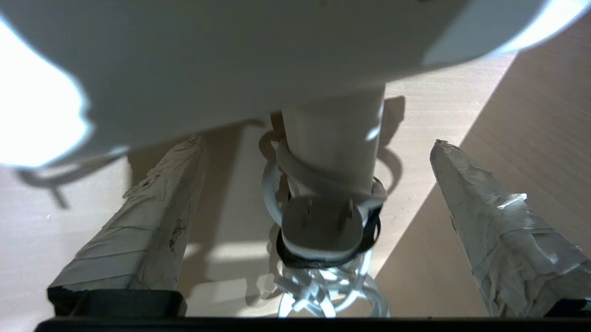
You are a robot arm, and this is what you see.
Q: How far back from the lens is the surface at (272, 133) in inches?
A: approx. 6.1 inches
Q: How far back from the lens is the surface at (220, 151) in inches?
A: approx. 5.9 inches
